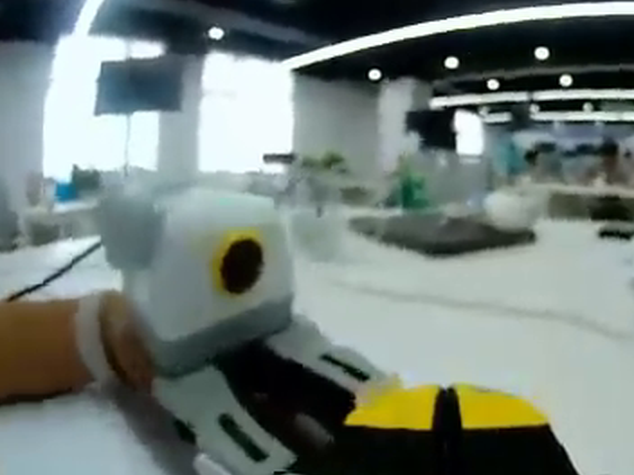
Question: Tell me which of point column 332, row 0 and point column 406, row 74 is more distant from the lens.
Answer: Point column 406, row 74.

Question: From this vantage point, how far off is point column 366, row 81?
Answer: 5.82 m.

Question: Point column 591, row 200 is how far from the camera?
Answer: 2.46 m.

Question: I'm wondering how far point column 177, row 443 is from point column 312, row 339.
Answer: 0.10 m.

